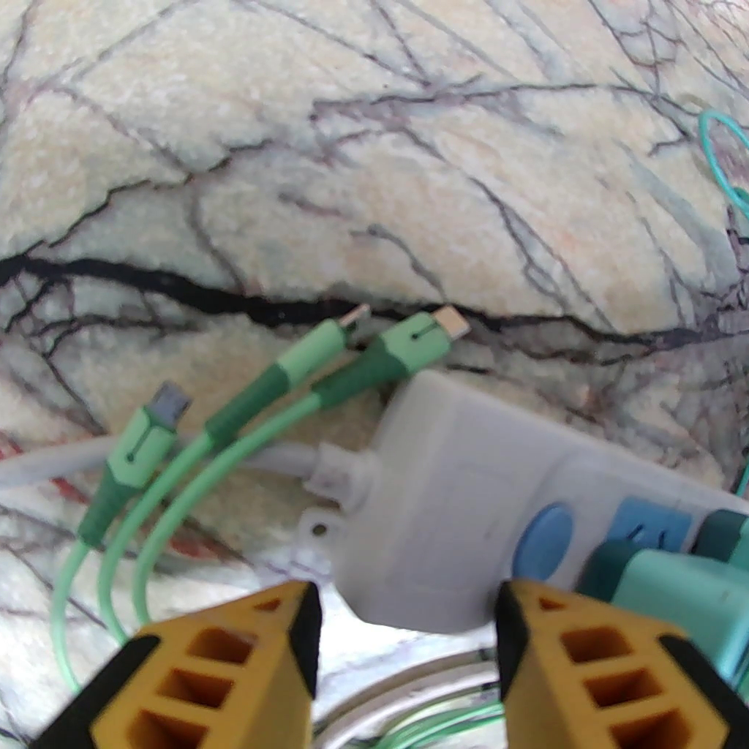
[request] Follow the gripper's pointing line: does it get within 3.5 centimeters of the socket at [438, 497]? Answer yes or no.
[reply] Yes.
